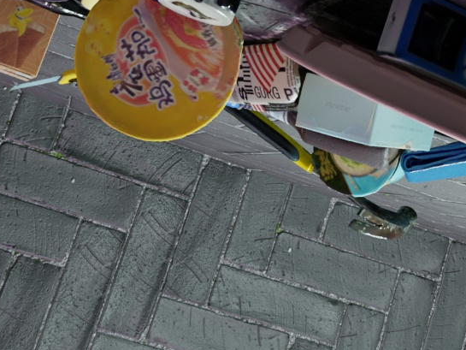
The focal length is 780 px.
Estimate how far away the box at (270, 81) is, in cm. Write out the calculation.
Edges: (227, 105), (303, 72)
Physical size ≈ 8.6 cm
Size in the image = sqrt((303 - 227)^2 + (105 - 72)^2) = 83 px
Distance from the camera = focal length * physical size / size in the image = 780 * 8.6 / 83 = 80.8 cm
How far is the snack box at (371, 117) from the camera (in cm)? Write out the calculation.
Edges: (299, 97), (432, 141)
Physical size ≈ 13.3 cm
Size in the image = sqrt((432 - 299)^2 + (141 - 97)^2) = 140 px
Distance from the camera = focal length * physical size / size in the image = 780 * 13.3 / 140 = 74.1 cm
